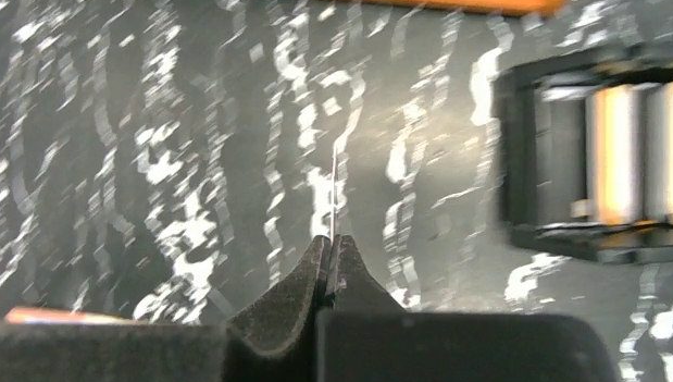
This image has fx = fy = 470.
- The spot at (162, 98) nearer to the lens than the spot at (634, 201)? (yes/no)
- no
- Tell me which of the spot at (661, 127) and the spot at (57, 112) sits nearer to the lens.
- the spot at (661, 127)
- Please tell me the depth of the spot at (386, 142) as seen from the camera.
- approximately 13.5 inches
- How far back from the lens is the spot at (11, 283)?
- approximately 15.4 inches
